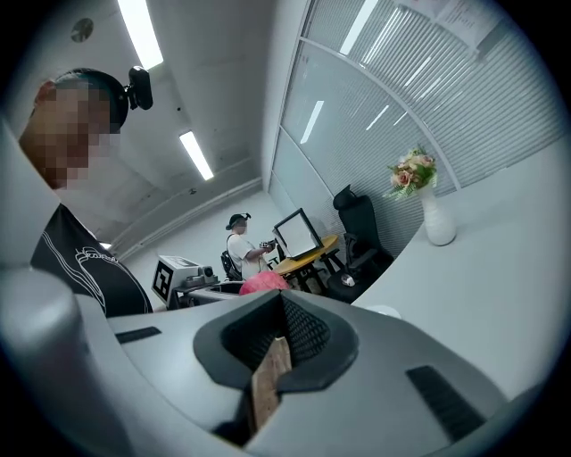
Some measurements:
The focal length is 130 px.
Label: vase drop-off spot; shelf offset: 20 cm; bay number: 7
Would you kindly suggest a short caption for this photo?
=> Fisheye gripper view of an office
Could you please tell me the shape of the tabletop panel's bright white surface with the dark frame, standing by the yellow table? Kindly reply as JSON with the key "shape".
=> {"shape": "rectangular"}
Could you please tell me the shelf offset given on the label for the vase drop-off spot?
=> The shelf offset is 20 cm.
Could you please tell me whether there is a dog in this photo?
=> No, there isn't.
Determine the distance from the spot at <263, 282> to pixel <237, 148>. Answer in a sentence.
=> A straight line from the spot at <263, 282> to pixel <237, 148> would be 12.9 feet long.
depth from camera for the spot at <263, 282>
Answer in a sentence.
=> Relative to the camera, the spot at <263, 282> sits at a depth of 0.5 feet.
